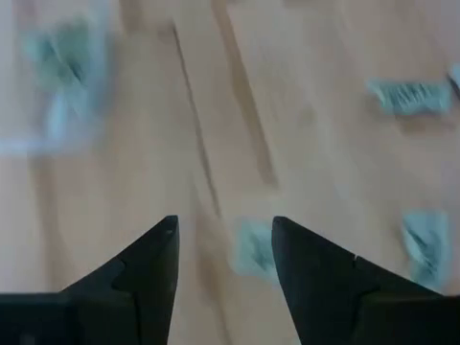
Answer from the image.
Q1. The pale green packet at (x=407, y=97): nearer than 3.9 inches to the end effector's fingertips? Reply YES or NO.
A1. NO

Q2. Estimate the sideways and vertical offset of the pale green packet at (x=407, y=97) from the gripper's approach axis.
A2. right: 5.0 inches; up: 1.4 inches

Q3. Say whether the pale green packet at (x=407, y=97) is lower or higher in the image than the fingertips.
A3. higher

